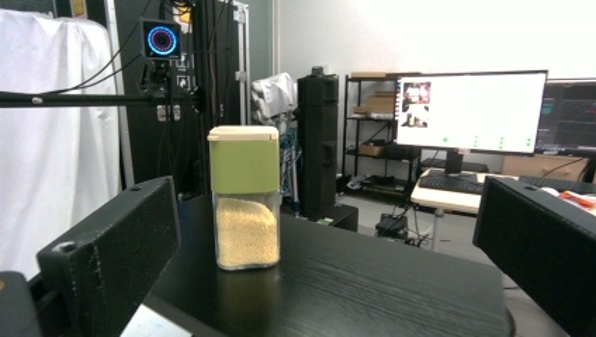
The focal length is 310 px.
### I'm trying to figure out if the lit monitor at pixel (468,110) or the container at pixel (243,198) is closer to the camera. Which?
the container

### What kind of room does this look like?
It looks like a lab or workroom with computer screens, shelving and equipment.

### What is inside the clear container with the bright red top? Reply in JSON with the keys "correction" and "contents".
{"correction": "The container's top is green with a cream lid, not bright red.", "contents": "small yellowish grains"}

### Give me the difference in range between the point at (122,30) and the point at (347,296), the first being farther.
1.53 m

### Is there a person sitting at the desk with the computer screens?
No, nobody is sitting there.

